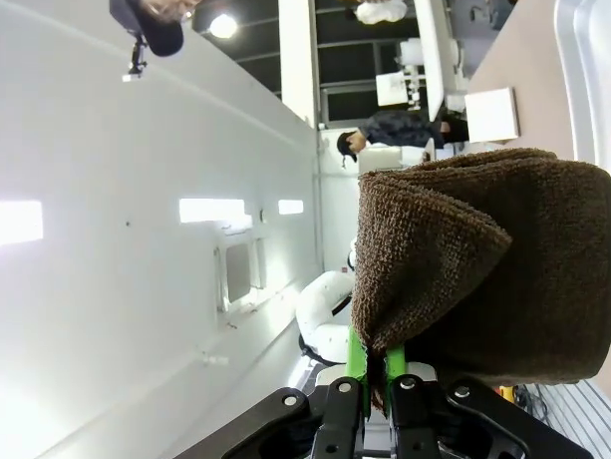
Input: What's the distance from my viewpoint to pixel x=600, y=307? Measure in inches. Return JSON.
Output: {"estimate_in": 4.0}
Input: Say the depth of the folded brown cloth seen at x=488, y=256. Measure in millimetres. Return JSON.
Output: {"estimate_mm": 100}
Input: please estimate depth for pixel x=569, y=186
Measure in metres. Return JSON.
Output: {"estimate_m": 0.103}
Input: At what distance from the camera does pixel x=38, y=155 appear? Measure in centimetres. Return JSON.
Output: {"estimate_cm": 137.3}
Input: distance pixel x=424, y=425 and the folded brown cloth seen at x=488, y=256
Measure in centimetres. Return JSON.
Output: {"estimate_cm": 5.2}
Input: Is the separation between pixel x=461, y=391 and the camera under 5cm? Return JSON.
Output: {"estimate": false}
